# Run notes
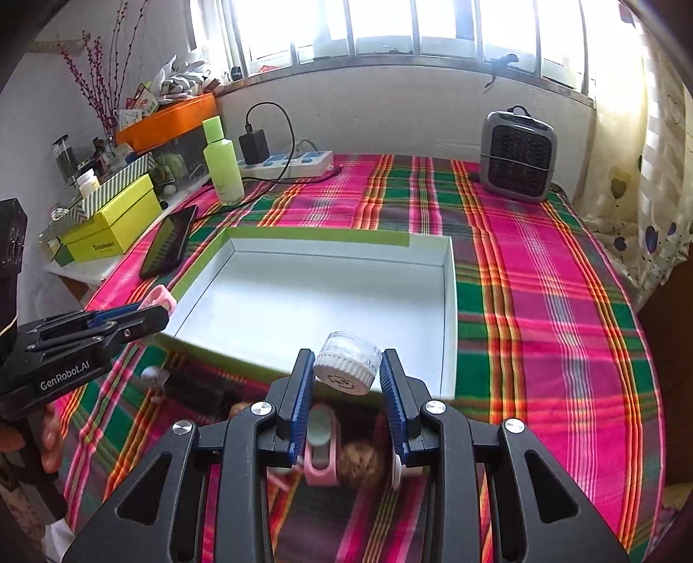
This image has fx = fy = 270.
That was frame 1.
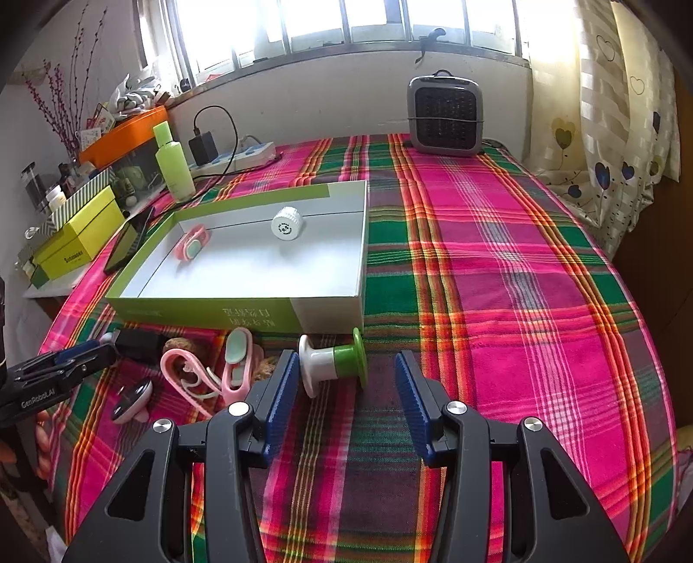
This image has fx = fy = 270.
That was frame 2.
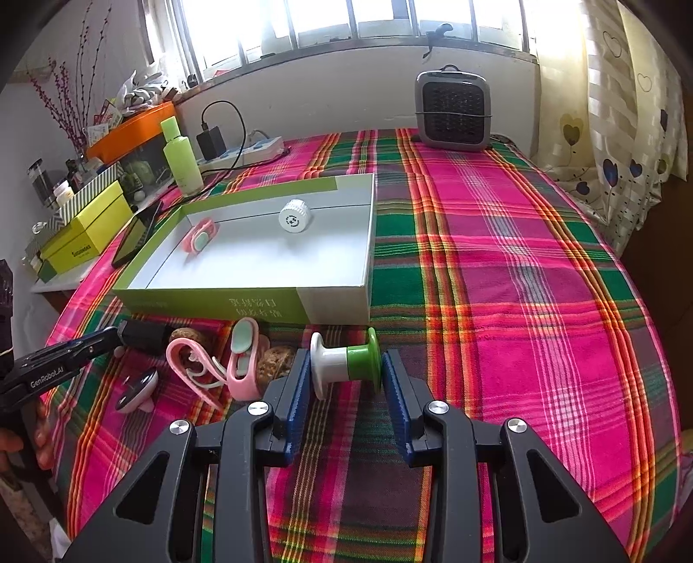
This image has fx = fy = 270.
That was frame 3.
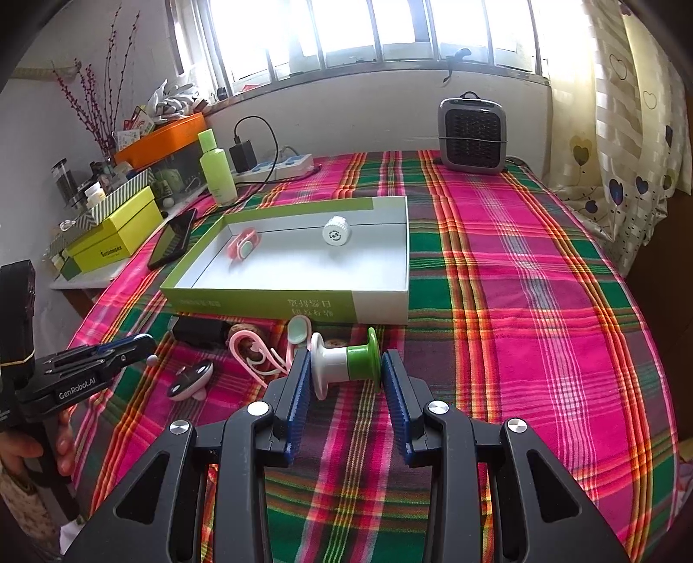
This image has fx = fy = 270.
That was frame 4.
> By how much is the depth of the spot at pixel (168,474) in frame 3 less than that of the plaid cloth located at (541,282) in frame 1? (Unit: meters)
0.175 m.
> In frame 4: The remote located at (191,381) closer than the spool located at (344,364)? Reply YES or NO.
NO.
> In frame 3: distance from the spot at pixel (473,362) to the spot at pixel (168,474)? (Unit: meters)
Approx. 0.149 m.
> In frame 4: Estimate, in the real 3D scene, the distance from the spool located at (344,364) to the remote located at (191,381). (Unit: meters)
Approx. 0.123 m.
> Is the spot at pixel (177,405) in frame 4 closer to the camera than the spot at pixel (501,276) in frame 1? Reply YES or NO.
YES.
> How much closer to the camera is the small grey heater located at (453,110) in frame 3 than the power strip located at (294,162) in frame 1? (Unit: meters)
0.134 m.
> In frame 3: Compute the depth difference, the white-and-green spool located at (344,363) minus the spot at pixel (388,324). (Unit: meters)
Approx. -0.045 m.
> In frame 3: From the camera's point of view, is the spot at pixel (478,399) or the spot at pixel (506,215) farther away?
The spot at pixel (506,215).
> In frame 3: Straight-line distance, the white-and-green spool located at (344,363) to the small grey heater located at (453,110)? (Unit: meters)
Approx. 0.390 m.
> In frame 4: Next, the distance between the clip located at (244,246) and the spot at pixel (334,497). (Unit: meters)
Approx. 0.270 m.
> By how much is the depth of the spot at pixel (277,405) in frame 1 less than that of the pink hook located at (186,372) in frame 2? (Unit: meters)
0.057 m.
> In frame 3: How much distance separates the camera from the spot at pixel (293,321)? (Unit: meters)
Approx. 0.172 m.
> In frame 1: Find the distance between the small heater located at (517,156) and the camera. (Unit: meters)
Approx. 0.285 m.
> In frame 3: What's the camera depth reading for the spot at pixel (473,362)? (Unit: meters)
Approx. 0.136 m.
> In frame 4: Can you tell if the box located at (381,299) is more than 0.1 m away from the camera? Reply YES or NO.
YES.
